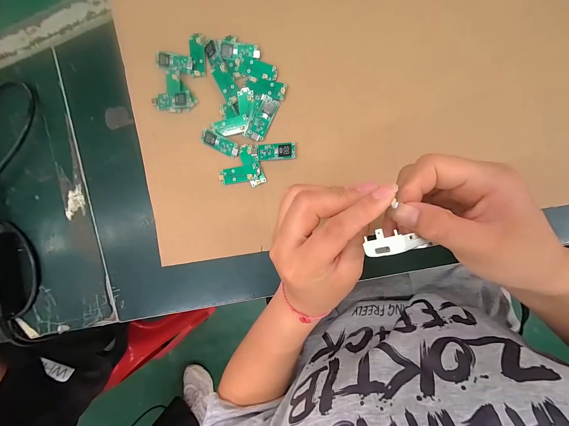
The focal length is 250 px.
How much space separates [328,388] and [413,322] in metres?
0.106

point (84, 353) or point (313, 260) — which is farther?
point (84, 353)

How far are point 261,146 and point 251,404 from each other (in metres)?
0.284

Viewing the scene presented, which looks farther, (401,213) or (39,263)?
(39,263)

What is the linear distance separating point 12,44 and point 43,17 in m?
0.062

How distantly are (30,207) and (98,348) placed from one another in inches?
16.52

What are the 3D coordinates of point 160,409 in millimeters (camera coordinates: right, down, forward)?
(-467, 741, 927)

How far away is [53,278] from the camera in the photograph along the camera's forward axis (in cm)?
36.0

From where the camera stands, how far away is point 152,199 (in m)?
0.328

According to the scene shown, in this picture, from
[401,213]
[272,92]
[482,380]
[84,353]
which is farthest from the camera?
[84,353]

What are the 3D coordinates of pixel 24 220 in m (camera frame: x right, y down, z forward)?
(-0.384, 0.012, 0.365)

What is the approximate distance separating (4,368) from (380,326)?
1.923ft

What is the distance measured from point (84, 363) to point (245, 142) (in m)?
0.670

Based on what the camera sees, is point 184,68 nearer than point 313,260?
No

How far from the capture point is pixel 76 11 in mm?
337

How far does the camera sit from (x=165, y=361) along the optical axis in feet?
3.661

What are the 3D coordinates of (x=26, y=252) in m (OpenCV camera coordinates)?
(-0.382, 0.059, 0.364)

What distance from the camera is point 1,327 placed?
358mm

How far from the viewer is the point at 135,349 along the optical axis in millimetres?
794

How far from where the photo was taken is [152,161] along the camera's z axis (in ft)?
1.075

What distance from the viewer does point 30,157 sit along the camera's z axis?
358 millimetres

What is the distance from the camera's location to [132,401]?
1053 millimetres

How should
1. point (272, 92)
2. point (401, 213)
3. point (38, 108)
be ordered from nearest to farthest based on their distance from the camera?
point (401, 213) < point (272, 92) < point (38, 108)
